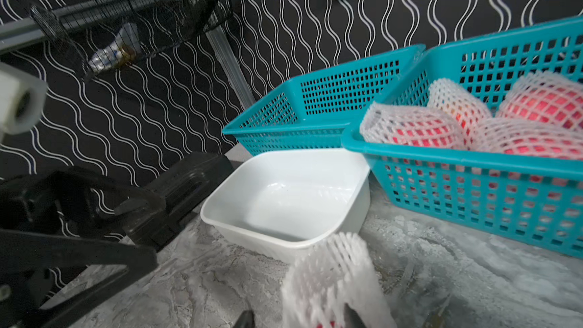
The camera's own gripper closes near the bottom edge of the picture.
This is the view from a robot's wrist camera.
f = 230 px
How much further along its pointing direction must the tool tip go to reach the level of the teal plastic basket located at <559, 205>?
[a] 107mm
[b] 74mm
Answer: b
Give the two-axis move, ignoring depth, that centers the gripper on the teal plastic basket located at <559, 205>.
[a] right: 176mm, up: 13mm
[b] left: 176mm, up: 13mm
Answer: a
